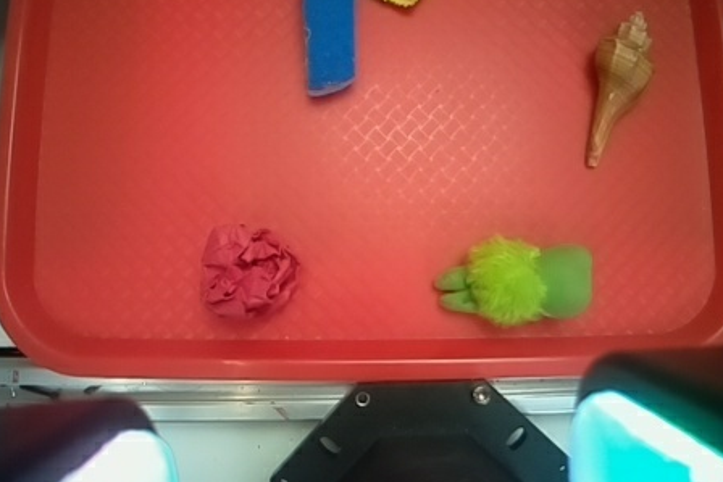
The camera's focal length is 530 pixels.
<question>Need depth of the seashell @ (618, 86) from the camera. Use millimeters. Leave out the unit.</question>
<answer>281</answer>
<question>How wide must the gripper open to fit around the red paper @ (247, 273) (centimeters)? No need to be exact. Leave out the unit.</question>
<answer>5</answer>
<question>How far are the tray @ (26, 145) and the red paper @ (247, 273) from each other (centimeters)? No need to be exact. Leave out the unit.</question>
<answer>15</answer>
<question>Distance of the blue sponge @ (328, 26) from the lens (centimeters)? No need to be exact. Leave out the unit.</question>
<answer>28</answer>
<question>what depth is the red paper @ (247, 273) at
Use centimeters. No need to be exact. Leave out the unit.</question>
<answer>25</answer>
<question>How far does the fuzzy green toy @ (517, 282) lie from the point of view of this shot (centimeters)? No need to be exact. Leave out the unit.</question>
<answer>25</answer>
